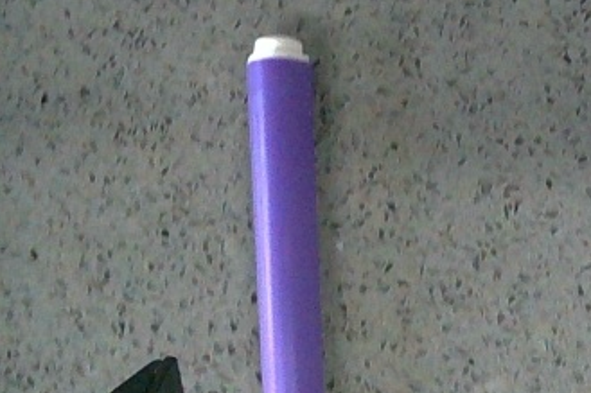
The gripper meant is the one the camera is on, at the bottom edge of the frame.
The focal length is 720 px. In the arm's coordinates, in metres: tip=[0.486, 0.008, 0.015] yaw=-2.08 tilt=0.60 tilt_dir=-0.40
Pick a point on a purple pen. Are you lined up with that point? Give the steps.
Purple pen: at (279, 69)
Spot straight below the gripper: (454, 343)
Gap right in the image ~ -0.042 m
Gap up in the image ~ 0.066 m
Image right, in the arm's axes = (cos(yaw), sin(yaw)) = (cos(-2.08), sin(-2.08)) = (-0.487, -0.873)
Image up, in the arm's axes = (-sin(yaw), cos(yaw)) = (0.873, -0.487)
Move = gap right * image right + gap up * image up = -0.042 * (-0.487, -0.873) + 0.066 * (0.873, -0.487) = (0.078, 0.005) m
Target = tip + move = (0.486, 0.008) + (0.078, 0.005) = (0.564, 0.013) m
Distance to move = sqrt(0.078**2 + 0.005**2) = 0.078 m
Lined up (within 0.02 m)? 0.078 >= 0.02, so no
